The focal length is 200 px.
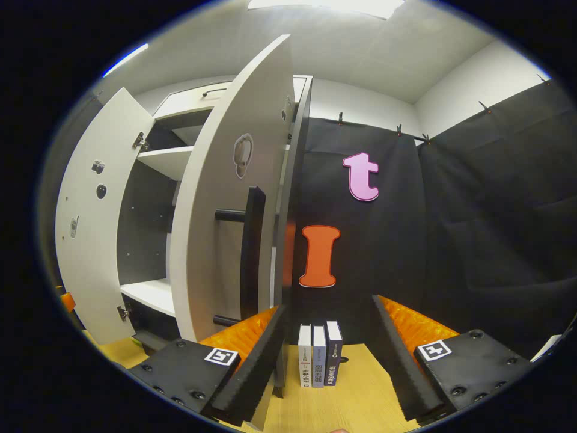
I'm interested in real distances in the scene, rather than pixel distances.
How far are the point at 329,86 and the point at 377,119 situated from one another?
0.628 m

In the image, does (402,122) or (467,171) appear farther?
(402,122)

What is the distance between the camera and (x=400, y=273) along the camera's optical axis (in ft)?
2.412

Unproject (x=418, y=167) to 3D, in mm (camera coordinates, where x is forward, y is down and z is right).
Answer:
(838, -315, 694)

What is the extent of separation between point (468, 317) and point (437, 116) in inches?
71.02

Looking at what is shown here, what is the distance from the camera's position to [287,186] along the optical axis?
347 mm

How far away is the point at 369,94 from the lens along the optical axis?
140.6 cm

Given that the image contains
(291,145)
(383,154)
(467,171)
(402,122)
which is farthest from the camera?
(402,122)

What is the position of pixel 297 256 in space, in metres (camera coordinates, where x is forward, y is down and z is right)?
(0.788, 0.190, 0.034)

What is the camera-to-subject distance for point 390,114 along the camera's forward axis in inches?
52.88

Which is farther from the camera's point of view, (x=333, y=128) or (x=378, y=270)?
(x=333, y=128)

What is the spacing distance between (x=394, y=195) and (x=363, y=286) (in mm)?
510

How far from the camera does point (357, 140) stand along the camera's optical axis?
0.903 m

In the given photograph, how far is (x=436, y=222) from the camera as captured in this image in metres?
0.735

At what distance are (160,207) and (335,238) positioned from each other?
765 millimetres

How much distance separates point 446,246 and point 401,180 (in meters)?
0.437

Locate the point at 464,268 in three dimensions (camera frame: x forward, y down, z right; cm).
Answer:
(53.2, 25.6, 74.2)

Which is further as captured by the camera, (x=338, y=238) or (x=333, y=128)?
(x=333, y=128)

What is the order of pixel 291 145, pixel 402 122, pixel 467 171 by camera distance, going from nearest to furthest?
pixel 291 145 → pixel 467 171 → pixel 402 122

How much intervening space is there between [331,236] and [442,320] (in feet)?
2.383

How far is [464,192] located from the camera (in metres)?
0.600

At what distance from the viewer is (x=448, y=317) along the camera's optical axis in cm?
52.3

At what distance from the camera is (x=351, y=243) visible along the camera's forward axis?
0.782 meters
